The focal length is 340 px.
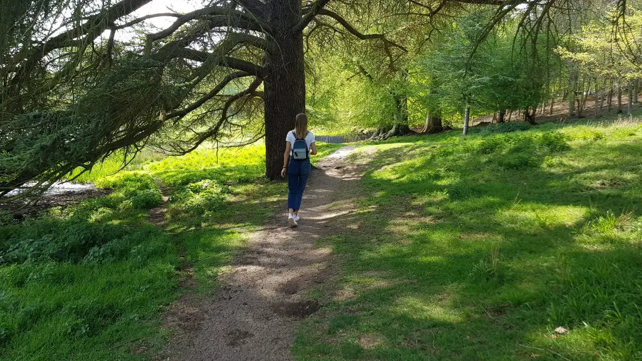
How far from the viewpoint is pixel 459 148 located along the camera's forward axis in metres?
11.2

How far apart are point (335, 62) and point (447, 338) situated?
644 inches

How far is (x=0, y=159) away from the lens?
4445 mm

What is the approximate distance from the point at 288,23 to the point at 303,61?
3.83 feet

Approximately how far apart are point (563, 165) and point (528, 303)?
18.4 feet

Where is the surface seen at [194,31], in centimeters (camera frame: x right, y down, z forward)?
(-246, -291, 665)

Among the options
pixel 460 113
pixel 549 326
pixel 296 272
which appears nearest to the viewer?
pixel 549 326

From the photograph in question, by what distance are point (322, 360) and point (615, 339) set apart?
207 centimetres

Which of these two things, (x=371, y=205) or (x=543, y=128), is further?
(x=543, y=128)

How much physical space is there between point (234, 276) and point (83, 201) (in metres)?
7.64

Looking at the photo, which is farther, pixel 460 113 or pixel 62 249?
pixel 460 113

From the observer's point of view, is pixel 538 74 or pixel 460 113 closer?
pixel 538 74

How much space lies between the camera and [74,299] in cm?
380

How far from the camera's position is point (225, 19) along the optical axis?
706 centimetres

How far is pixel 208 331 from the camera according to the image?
3486 millimetres

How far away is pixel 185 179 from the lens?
41.7 feet

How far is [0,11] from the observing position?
5.10 m

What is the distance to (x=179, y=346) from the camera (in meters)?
3.24

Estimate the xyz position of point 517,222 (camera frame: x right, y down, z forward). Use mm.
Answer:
(2815, 606, 4898)

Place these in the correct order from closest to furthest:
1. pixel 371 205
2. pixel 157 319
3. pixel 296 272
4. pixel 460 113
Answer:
1. pixel 157 319
2. pixel 296 272
3. pixel 371 205
4. pixel 460 113

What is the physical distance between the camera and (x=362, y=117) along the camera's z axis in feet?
92.3

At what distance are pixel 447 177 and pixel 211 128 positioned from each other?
24.5ft

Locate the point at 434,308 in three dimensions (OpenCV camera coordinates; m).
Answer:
(1.09, 1.23, 3.29)
